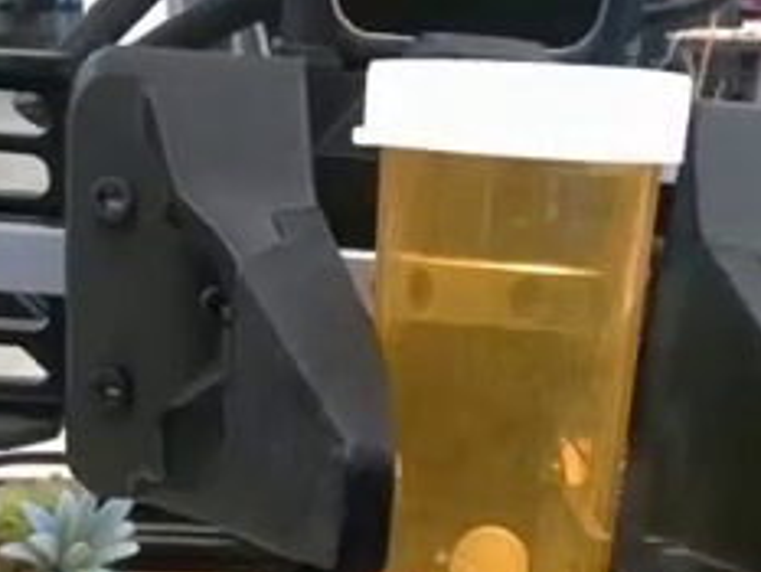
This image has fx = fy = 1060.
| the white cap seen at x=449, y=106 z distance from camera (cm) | 8.5 |
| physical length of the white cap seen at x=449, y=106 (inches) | 1.0 |
